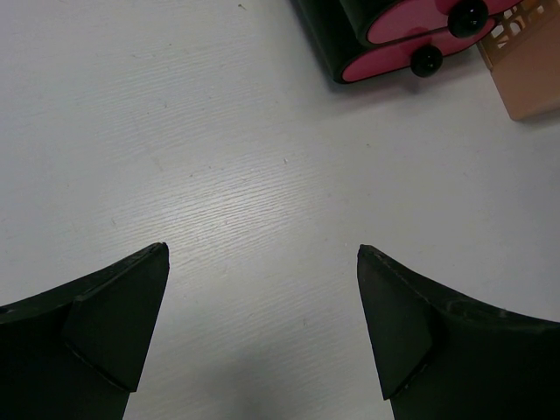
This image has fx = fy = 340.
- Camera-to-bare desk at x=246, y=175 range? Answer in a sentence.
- I'd estimate 12.8 in.
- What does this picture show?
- A mostly bare, pale surface seen between two dark gripper fingers, with a dark green and pink object and a peach-coloured one near the top right.
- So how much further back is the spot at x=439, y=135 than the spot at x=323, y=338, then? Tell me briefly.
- Approximately 2.6 in.
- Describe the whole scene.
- Two dark gripper fingers reach in from the bottom corners over a pale, mostly empty surface. At the top right is a dark green object with rounded pink fronts and shiny black knobs, partly out of view. Beside it, at the right edge, is part of a peach-coloured item with openings in it.
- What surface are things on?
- They are on a smooth, whitish-grey surface with a few small specks and marks.
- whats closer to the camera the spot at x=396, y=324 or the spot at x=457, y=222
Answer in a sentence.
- The spot at x=396, y=324 is closest.
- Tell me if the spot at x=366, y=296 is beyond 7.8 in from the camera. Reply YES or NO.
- NO
